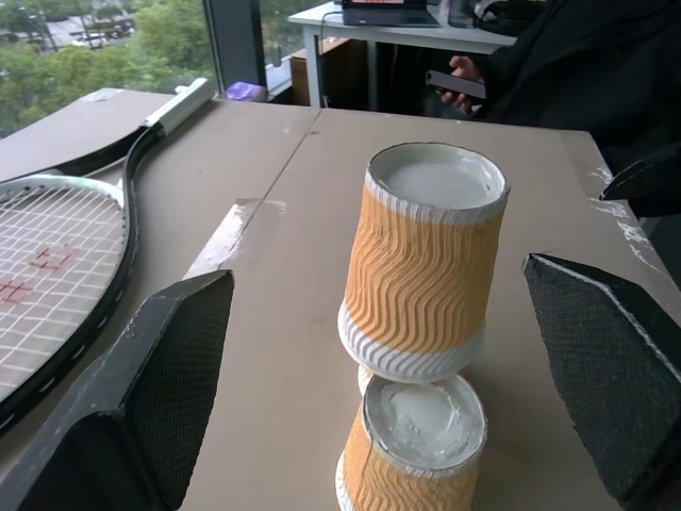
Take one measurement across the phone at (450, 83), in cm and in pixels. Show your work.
Real size ≈ 13.0 cm
Edge pixels: (427, 77), (485, 92)
Size in the image = sqrt((485 - 427)^2 + (92 - 77)^2) = 60 px
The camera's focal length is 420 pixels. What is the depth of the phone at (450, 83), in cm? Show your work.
Distance from the camera = focal length * real size / size in the image = 420 * 13.0 / 60 = 91.0 cm
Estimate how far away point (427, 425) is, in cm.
16.4
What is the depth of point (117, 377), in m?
0.06
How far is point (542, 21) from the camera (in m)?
0.80
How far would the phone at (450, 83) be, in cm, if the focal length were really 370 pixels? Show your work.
Distance from the camera = focal length * real size / size in the image = 370 * 13.0 / 60 = 80.2 cm
